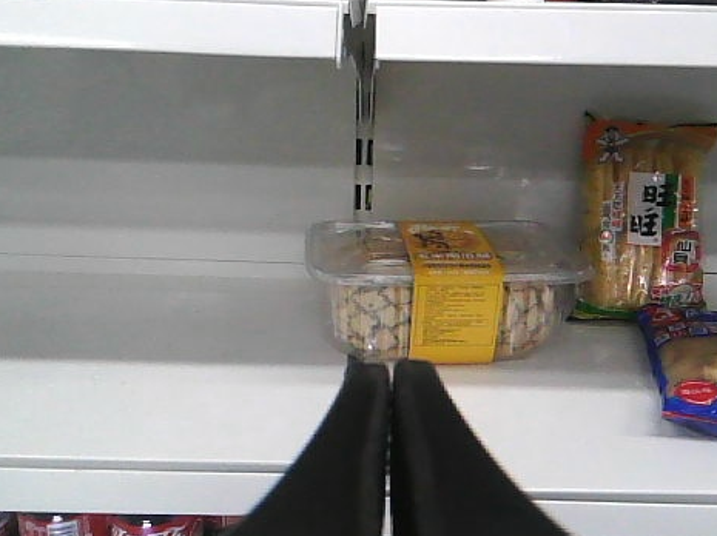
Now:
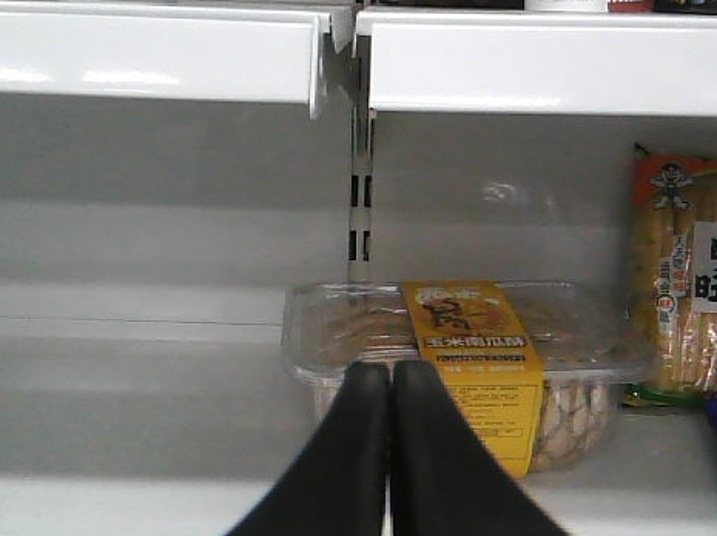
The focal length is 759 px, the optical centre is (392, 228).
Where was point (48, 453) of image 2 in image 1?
[123, 347]
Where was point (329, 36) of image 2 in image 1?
[348, 16]
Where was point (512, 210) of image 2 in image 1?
[487, 166]
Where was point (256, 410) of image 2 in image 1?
[282, 321]
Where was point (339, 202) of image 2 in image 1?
[347, 160]
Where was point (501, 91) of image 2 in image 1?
[458, 49]
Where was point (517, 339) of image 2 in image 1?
[485, 254]
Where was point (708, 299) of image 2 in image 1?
[640, 234]
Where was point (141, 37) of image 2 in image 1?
[228, 16]
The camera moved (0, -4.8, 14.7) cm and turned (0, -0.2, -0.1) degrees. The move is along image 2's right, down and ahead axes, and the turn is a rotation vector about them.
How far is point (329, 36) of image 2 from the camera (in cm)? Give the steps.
Match in image 1: (348, 16)
Lens distortion: small
Without the rotation = (348, 16) rotated by (0, 0.2, 0.1) degrees = (351, 16)
Shift in x = 351 - 329 = 22 px
Pixels from centre = 351 - 392 = -41 px
Depth = (focal length * move right - pixels from centre * move ahead) / shift = (759 * 0 - (-41) * 14.7) / 22 = (0 - (-602.7)) / 22 = 602.7 / 22 = 27.4 cm
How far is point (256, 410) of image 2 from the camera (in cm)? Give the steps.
Match in image 1: (282, 321)
Lens distortion: small
Without the rotation = (282, 321) rotated by (0, 0.2, 0.1) degrees = (285, 321)
Shift in y = 321 - 410 = -89 px
Pixels from centre = 321 - 228 = 93 px
Depth = (focal length * move down - pixels from centre * move ahead) / shift = (759 * (-4.8) - 93 * 14.7) / (-89) = (-3643.2 - 1367.1) / (-89) = -5010.3 / (-89) = 56.3 cm
